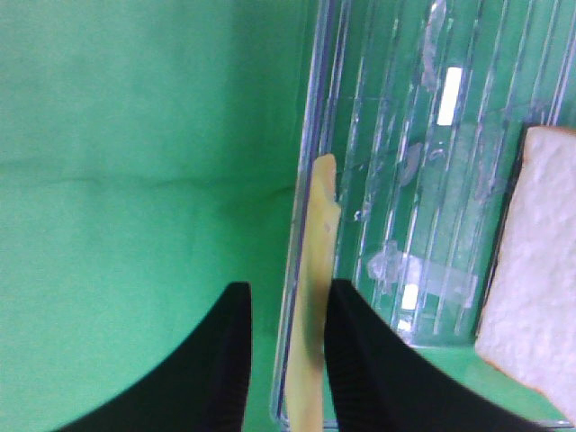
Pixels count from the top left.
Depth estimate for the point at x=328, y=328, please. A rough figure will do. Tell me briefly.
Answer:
11 cm or so.
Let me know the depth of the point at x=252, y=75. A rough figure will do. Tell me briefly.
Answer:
Looks like 18 cm.
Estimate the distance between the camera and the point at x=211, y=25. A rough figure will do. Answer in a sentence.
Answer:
That's 17 cm.
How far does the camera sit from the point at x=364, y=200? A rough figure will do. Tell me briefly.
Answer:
About 20 cm.
